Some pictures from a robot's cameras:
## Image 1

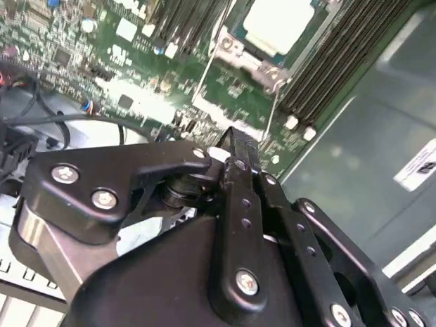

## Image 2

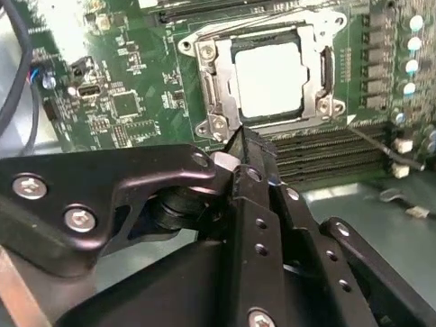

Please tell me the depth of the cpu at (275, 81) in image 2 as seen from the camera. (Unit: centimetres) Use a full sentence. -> The distance between the lens and the cpu at (275, 81) in image 2 is 22.5 centimeters.
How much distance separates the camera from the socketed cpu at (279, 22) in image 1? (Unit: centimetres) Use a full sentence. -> The photo places the socketed cpu at (279, 22) in image 1 at a depth of 21.1 centimeters.
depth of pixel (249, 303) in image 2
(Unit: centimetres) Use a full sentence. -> From where the picture was taken, pixel (249, 303) in image 2 is about 6.7 centimeters away.
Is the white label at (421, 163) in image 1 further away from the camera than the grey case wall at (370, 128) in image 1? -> nope
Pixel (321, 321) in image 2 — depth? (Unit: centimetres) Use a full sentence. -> The depth of pixel (321, 321) in image 2 is 7.9 centimeters.
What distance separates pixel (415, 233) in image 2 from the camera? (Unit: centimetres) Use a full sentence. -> The distance between the lens and pixel (415, 233) in image 2 is 22.3 centimeters.
